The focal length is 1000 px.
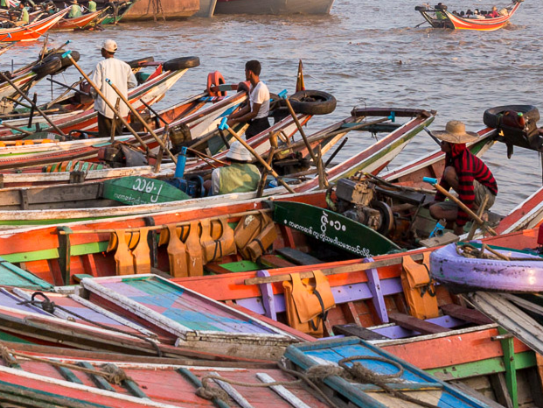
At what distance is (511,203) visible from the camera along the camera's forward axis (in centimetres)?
1417

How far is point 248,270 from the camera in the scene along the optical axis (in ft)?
26.1

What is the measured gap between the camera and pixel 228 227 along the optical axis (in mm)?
8228

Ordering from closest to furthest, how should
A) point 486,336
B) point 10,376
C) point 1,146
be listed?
1. point 10,376
2. point 486,336
3. point 1,146

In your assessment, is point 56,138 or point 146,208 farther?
point 56,138

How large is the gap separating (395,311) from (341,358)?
179cm

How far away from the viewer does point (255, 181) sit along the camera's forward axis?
937 centimetres

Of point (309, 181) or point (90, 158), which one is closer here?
point (309, 181)

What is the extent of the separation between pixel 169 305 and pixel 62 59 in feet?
25.5

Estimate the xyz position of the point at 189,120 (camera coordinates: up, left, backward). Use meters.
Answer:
(1.03, 1.01, -12.25)

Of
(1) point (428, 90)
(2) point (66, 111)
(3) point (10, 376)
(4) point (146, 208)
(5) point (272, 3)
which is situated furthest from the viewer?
(5) point (272, 3)

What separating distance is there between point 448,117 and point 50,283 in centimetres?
1826

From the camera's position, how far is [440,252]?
5419 millimetres

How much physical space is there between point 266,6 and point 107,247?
44351 millimetres

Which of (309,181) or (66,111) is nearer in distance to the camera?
(309,181)

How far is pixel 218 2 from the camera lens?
163 feet

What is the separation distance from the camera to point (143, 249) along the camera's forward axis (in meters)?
7.73

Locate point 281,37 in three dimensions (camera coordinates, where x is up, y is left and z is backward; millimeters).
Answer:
(7491, -468, -44590)

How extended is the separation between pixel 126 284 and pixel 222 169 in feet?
10.7

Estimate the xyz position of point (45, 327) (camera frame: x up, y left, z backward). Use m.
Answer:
(-0.64, 1.17, -5.27)

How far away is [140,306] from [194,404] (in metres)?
1.31

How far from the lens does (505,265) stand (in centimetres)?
512

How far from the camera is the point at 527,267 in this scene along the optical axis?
16.8 feet
